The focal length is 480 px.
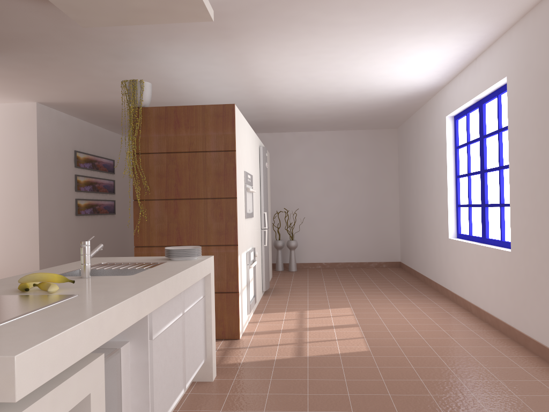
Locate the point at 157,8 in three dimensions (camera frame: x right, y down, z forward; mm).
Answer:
(-728, -1224, 2954)

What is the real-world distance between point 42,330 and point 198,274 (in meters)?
1.49

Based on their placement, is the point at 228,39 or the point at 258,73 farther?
the point at 258,73

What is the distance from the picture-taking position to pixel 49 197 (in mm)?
6187

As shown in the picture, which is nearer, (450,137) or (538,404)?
(538,404)

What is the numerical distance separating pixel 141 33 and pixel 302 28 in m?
1.26

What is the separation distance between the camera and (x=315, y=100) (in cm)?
616

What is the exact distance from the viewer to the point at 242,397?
279 cm

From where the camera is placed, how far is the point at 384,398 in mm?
2722

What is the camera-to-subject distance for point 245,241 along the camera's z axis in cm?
451

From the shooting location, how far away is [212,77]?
16.4 ft

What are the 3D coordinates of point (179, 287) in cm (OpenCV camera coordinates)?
(-46, 40, 232)

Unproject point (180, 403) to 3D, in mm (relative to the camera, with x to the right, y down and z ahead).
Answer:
(-536, 1128, 2723)

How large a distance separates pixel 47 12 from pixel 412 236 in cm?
595

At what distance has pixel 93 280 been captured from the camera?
2134 millimetres

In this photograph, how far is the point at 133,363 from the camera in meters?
2.02

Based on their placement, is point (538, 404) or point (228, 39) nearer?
point (538, 404)

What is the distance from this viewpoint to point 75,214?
6.88 metres

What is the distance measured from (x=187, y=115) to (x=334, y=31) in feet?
4.58

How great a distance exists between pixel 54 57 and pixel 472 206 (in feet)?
14.3

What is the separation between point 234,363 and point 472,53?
11.3 feet

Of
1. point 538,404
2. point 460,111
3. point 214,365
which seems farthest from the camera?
point 460,111

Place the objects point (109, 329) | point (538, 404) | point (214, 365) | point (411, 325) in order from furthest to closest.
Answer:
1. point (411, 325)
2. point (214, 365)
3. point (538, 404)
4. point (109, 329)
